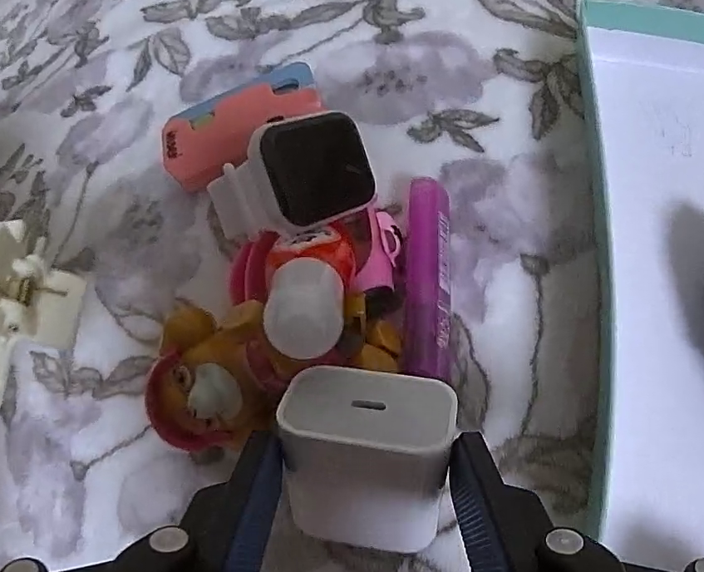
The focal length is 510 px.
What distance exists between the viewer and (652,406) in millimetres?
137

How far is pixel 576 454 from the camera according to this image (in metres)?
0.141

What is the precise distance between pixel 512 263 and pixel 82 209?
0.201 metres

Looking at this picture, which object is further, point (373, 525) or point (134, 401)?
point (134, 401)

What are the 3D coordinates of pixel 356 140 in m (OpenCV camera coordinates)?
(0.002, -0.046, 0.158)

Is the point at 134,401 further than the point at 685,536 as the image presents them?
Yes

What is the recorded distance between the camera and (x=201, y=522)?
0.267ft

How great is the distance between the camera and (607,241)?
13.4 cm

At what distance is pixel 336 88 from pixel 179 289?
0.110 meters

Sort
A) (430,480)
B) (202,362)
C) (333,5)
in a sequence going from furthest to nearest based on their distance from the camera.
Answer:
(333,5)
(202,362)
(430,480)

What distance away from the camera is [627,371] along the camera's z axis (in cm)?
14.3

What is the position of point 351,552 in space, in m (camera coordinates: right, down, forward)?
(0.000, 0.083, 0.145)

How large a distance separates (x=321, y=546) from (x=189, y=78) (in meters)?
0.229

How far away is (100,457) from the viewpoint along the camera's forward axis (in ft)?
0.580

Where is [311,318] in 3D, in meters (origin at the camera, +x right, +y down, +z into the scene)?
(-0.009, 0.007, 0.118)

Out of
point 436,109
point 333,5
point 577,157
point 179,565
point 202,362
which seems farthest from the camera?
point 333,5

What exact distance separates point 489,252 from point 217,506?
0.124 m

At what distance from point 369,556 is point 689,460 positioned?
0.346 ft

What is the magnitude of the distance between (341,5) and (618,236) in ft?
0.593

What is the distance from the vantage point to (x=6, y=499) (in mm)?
179

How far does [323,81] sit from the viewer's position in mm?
219

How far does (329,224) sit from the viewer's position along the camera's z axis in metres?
0.155

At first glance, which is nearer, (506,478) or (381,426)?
(381,426)
